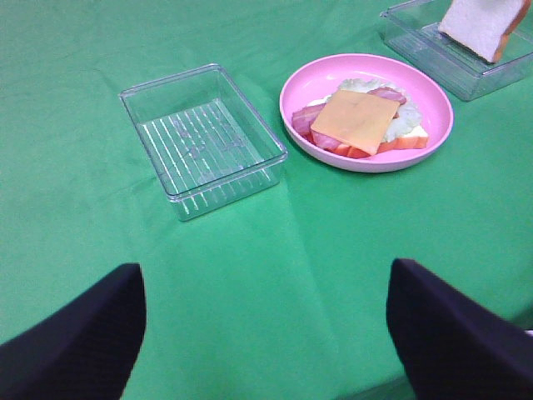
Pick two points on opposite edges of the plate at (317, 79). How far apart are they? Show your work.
Real size ≈ 20.8 cm
Edges: (281, 112), (452, 112)
Size in the image = 452 - 281 = 171 px
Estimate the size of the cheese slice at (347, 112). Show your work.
Real size ≈ 7.9 cm
Edges: (327, 103), (386, 129)
Size in the image = √((386 - 327)² + (129 - 103)²) = 64 px
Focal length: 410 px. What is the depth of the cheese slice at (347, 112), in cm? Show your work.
Depth = focal length × real size / size in the image = 410 × 7.9 / 64 = 50.6 cm
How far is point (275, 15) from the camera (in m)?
0.721
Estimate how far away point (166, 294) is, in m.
0.381
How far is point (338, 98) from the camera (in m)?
0.518
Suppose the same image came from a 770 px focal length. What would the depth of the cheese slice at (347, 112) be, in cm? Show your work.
Depth = focal length × real size / size in the image = 770 × 7.9 / 64 = 95.0 cm
